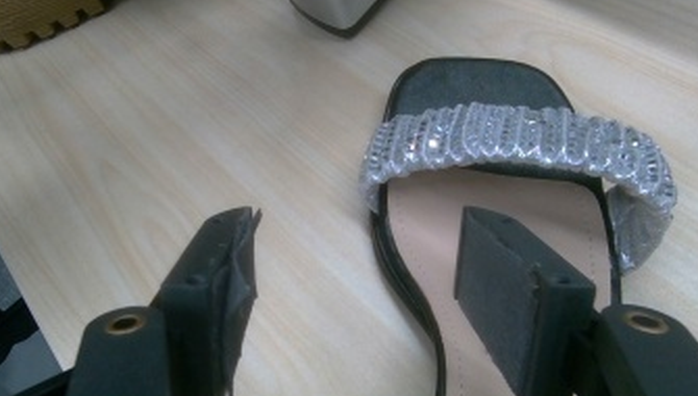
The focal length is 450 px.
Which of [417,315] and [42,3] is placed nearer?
[417,315]

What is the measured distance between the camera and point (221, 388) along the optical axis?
0.239ft

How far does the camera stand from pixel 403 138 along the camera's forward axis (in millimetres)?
166

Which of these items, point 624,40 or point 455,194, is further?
point 624,40

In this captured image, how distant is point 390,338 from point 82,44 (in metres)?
0.261

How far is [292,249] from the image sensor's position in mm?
192

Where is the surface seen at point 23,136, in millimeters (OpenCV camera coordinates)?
(-187, -36, 247)

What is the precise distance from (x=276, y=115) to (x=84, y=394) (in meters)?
0.187

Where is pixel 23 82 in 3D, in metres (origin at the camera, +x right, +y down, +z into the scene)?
(-0.203, -0.072, 0.268)

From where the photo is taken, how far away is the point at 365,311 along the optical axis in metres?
0.176

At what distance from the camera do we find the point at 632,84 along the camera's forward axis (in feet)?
0.677

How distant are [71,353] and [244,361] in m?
0.079

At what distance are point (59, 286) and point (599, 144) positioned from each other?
0.224 meters

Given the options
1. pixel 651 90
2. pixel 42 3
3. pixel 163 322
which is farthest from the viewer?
pixel 42 3

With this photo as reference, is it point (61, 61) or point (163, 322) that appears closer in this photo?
point (163, 322)

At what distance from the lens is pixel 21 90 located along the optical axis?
0.265 m

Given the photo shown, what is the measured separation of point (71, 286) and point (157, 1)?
18.8 cm

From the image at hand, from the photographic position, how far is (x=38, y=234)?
0.702ft

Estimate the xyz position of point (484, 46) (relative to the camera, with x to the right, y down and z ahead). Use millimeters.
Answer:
(66, -74, 227)

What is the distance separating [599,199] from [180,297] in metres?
0.153

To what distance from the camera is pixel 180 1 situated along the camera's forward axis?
0.279 m

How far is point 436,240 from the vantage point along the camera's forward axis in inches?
6.88

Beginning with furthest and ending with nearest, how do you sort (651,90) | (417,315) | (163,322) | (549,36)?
(549,36), (651,90), (417,315), (163,322)
